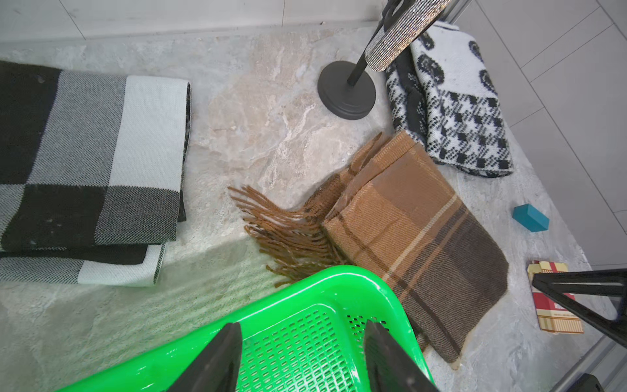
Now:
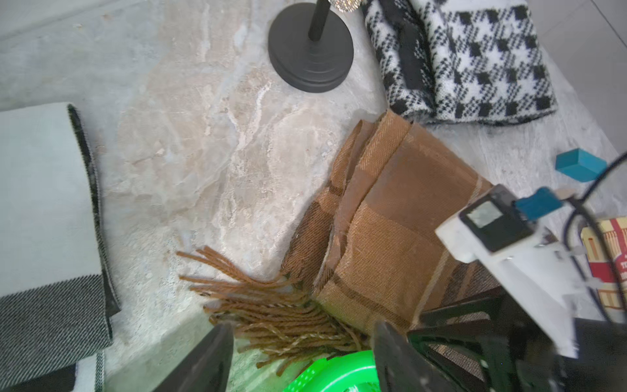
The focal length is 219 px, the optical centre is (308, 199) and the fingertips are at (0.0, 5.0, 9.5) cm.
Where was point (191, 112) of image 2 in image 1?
[258, 108]
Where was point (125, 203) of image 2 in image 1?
[202, 153]
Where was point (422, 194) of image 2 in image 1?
[412, 191]
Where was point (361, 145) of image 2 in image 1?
[377, 148]
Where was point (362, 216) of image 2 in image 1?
[367, 190]
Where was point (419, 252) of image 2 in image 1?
[403, 225]
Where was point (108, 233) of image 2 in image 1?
[188, 170]
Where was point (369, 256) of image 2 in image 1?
[366, 215]
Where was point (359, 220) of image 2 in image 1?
[365, 191]
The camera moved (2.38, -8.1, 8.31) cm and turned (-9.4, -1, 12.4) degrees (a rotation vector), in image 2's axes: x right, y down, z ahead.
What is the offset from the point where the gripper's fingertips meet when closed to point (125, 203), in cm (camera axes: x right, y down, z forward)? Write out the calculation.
Match in image 1: (202, 153)
Lens distortion: small
With the camera's turn undone = (202, 153) rotated by (9.4, 1, -12.4) degrees = (191, 139)
Shift in x = 191 - 125 = 66 px
Pixels from centre = 191 - 308 = -117 px
Depth = (focal length × move right - pixels from centre × move ahead) / shift = (219 × 2.38 - (-117) × 8.31) / 66 = (521.22 - (-972.27)) / 66 = 1493.49 / 66 = 22.6 cm
Right of the camera = (x - centre x) × depth / focal length = (125 - 308) × 22.6 / 219 = -18.9 cm
Down from the camera = (y - centre y) × depth / focal length = (203 - 199) × 22.6 / 219 = 0.4 cm
Offset = (right, down, depth) - fingertips = (-18.9, 0.4, 22.6) - (0.0, 5.0, 9.5) = (-18.9, -4.6, 13.1) cm
Is that point where the fingertips would close? no
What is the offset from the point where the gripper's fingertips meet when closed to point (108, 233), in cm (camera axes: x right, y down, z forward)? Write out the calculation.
Match in image 1: (188, 170)
Lens distortion: small
With the camera's turn undone = (188, 170) rotated by (9.4, 1, -12.4) degrees = (183, 160)
Shift in x = 183 - 108 = 75 px
Pixels from centre = 183 - 308 = -125 px
Depth = (focal length × move right - pixels from centre × move ahead) / shift = (219 × 2.38 - (-125) × 8.31) / 75 = (521.22 - (-1038.75)) / 75 = 1559.97 / 75 = 20.8 cm
Right of the camera ≈ -19.0 cm
Down from the camera ≈ 3.0 cm
Offset = (right, down, depth) - fingertips = (-19.0, 3.0, 20.8) - (0.0, 5.0, 9.5) = (-19.0, -2.0, 11.3) cm
Is that point where the fingertips would close? no
